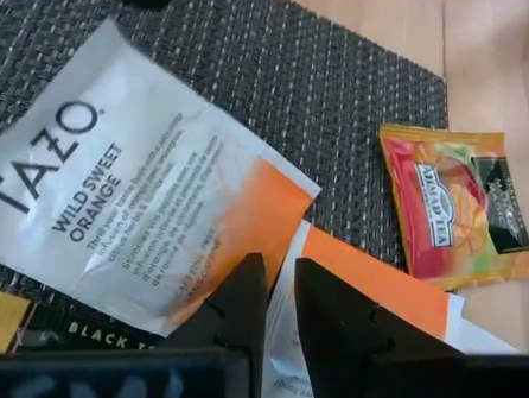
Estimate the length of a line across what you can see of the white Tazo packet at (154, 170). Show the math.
Real size ≈ 6.8 cm
Opposite edges: (59, 291), (208, 103)
Apparent size = √((208 − 59)² + (291 − 103)²) = 240 px
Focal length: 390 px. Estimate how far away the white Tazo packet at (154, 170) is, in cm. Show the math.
Distance from the camera = focal length × real size ÷ apparent size = 390 × 6.8 ÷ 240 = 11.1 cm
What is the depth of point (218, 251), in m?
0.11
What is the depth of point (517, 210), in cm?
17.1
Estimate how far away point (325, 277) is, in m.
0.09
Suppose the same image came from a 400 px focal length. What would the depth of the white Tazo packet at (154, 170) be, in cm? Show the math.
Distance from the camera = focal length × real size ÷ apparent size = 400 × 6.8 ÷ 240 = 11.3 cm
